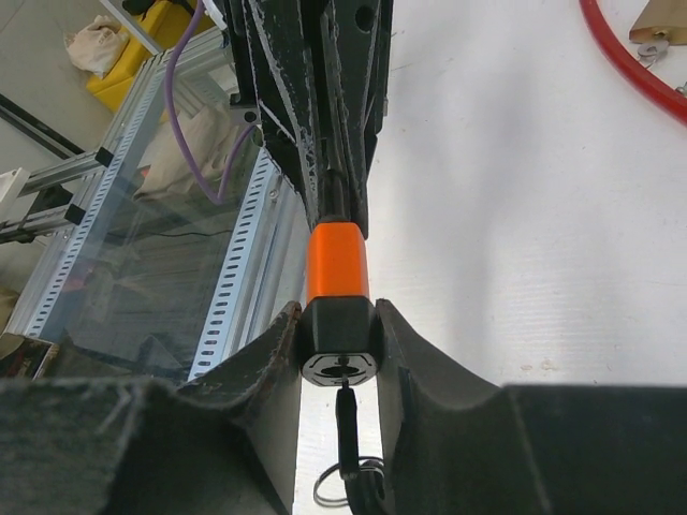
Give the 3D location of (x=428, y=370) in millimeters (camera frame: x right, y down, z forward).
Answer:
(17, 23, 85)

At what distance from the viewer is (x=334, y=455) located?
0.311 metres

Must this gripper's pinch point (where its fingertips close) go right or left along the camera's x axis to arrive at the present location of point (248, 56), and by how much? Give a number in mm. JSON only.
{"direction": "left", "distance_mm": 42}

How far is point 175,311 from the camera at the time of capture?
48.3cm

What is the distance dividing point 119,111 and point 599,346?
94.2 cm

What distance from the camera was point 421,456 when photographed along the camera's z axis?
0.192 ft

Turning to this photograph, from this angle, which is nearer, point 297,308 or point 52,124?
point 297,308

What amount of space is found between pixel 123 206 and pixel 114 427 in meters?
0.745

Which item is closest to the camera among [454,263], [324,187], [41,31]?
[324,187]

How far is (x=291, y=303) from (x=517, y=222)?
24.6 centimetres

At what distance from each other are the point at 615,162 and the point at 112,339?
562mm

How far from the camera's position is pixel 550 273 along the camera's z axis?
0.978 ft

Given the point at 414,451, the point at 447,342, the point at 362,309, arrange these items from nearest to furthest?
the point at 414,451
the point at 362,309
the point at 447,342

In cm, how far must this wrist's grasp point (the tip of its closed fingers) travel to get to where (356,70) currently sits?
8.7

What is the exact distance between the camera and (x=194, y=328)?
453 mm

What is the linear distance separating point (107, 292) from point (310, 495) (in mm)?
428

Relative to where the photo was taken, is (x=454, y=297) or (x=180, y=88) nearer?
(x=454, y=297)

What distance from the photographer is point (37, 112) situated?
220.2cm

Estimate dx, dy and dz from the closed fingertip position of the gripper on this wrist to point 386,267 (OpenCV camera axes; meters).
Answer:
(0.038, -0.011, 0.217)

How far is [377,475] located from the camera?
0.386 ft

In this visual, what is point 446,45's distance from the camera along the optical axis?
0.465 metres

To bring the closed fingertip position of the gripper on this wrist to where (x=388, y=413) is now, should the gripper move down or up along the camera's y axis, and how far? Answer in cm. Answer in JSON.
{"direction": "down", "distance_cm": 1.8}

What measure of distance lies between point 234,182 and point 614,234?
0.428 meters

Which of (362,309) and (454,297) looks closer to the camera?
(362,309)

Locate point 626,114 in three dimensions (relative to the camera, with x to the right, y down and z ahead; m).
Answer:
(0.222, -0.115, 0.326)

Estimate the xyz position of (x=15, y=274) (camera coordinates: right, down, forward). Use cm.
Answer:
(-76.9, 3.2, 96.4)

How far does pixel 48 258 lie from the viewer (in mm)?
706
